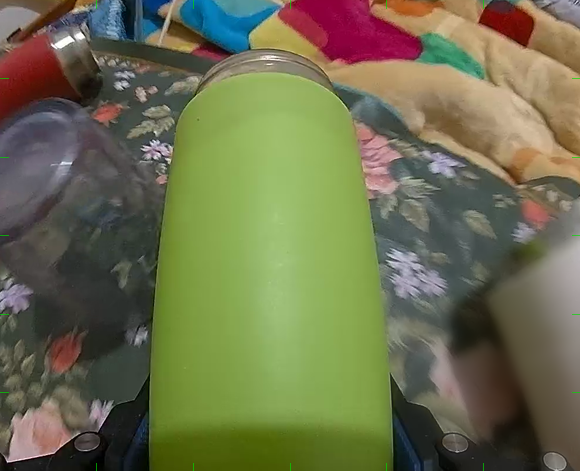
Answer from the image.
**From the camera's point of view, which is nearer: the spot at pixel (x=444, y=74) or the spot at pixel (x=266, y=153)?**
spot at pixel (x=266, y=153)

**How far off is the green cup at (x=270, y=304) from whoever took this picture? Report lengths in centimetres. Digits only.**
7.7

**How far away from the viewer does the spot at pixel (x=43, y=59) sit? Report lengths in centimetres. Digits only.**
17.0

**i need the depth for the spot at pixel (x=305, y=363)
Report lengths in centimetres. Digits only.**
7.3

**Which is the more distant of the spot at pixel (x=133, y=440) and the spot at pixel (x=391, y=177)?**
spot at pixel (x=391, y=177)

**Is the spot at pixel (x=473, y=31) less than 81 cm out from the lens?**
Yep.

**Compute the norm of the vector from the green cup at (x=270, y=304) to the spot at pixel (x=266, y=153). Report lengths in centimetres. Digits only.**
4.1

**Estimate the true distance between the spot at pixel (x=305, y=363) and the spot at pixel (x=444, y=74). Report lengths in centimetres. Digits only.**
36.2

